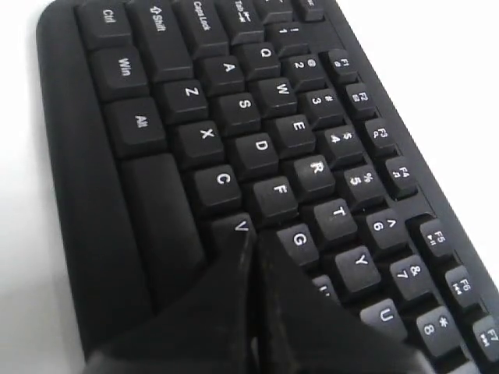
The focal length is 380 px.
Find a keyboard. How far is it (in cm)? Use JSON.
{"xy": [207, 120], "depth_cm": 14.7}
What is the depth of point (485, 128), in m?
0.223
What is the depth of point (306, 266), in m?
0.131
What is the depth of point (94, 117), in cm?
13.7
